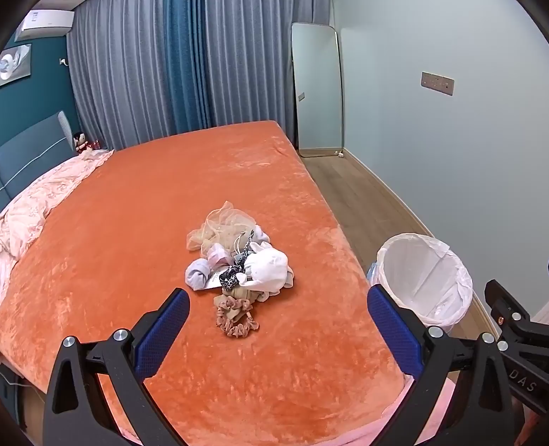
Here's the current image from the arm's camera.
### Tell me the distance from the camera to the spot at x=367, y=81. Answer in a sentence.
Relative to the camera, the spot at x=367, y=81 sits at a depth of 1.39 metres.

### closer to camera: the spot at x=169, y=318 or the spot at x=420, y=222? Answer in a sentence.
Of the spot at x=169, y=318 and the spot at x=420, y=222, nearest the camera position is the spot at x=169, y=318.

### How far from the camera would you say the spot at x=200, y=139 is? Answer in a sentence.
The distance from the camera to the spot at x=200, y=139 is 1.27 metres.

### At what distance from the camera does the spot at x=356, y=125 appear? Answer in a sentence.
The picture puts the spot at x=356, y=125 at a depth of 1.79 metres.

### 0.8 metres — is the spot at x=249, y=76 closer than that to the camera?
Nope

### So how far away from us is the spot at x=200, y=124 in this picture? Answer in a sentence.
The distance between the lens and the spot at x=200, y=124 is 1.85 metres.

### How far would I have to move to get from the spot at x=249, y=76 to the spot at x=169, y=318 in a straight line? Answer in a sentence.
A straight line from the spot at x=249, y=76 to the spot at x=169, y=318 would be 2.11 metres long.

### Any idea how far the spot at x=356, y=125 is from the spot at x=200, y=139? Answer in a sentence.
The 3D distance between the spot at x=356, y=125 and the spot at x=200, y=139 comes to 1.40 metres.

